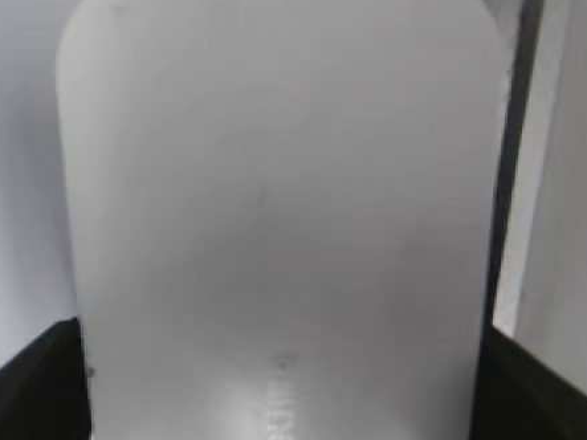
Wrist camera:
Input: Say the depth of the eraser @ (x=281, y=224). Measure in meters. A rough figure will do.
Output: I'd say 0.09 meters.
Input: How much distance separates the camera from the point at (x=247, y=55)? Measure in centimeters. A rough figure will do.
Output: It's 9 centimeters away.
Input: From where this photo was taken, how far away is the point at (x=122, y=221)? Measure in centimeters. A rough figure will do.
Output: About 9 centimeters from the camera.
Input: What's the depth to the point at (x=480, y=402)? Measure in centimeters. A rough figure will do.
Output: 10 centimeters or so.
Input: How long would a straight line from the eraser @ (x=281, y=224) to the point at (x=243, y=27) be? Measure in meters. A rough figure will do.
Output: Estimated: 0.03 meters.
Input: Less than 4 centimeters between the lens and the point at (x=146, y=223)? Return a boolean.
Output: False
